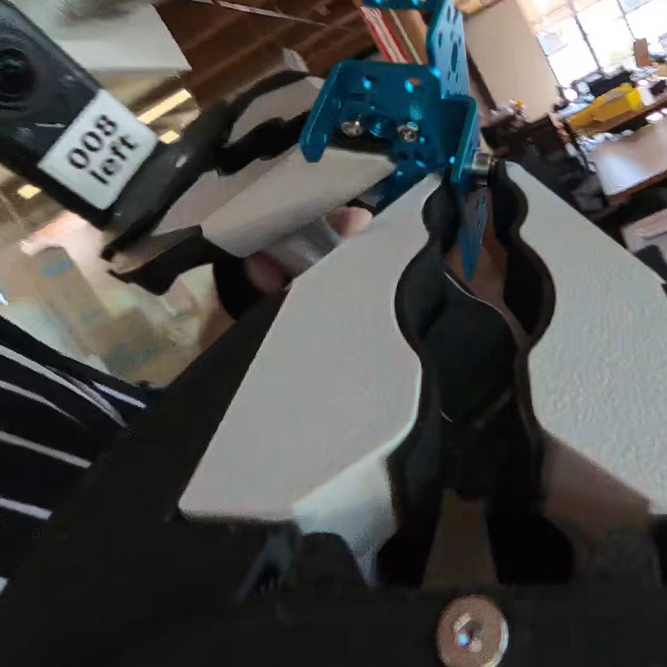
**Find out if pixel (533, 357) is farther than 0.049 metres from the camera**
yes

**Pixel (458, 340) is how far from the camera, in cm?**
184.0 centimetres

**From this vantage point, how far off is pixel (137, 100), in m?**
3.982 metres

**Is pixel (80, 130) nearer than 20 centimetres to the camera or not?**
no

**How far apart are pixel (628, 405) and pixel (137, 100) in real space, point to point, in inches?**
172.1 inches

